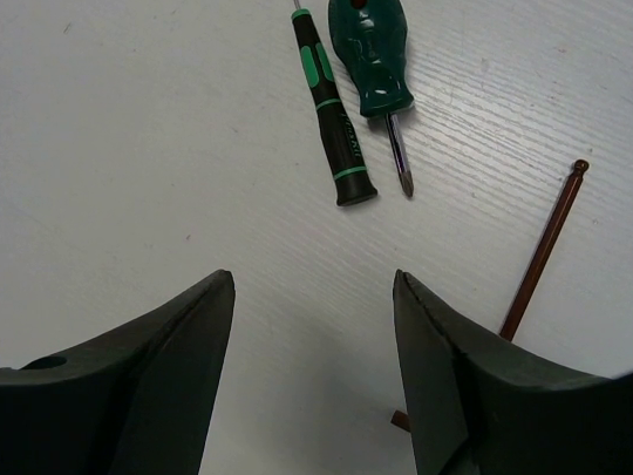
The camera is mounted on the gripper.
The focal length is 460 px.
the stubby green screwdriver at [371, 38] camera depth (meters) = 0.193
Euclidean the thin green-and-black screwdriver at [333, 131]–the stubby green screwdriver at [371, 38] (meters) = 0.043
distance camera to the thin green-and-black screwdriver at [333, 131] (meters) = 0.212
